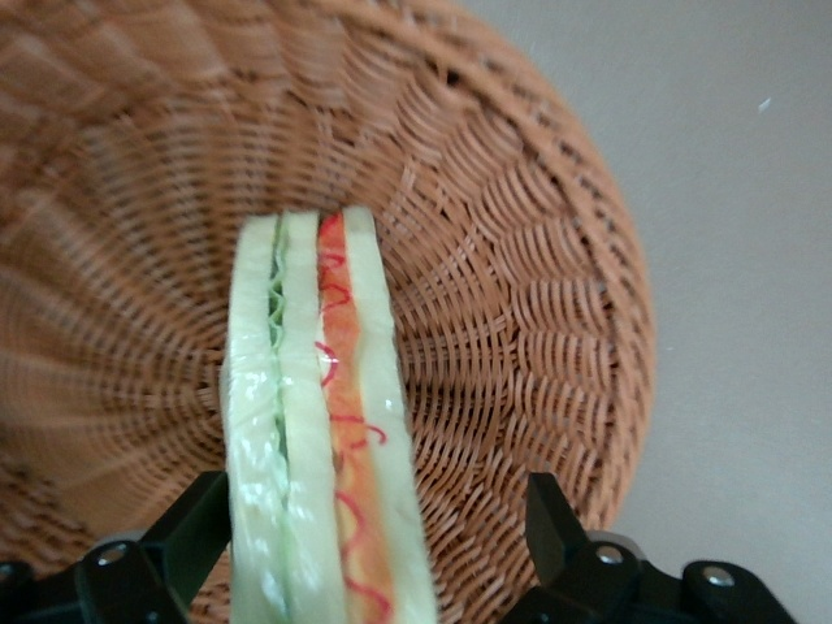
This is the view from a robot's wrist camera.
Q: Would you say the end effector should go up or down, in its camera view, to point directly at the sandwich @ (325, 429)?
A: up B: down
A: A
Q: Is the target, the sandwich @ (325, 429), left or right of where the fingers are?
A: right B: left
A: B
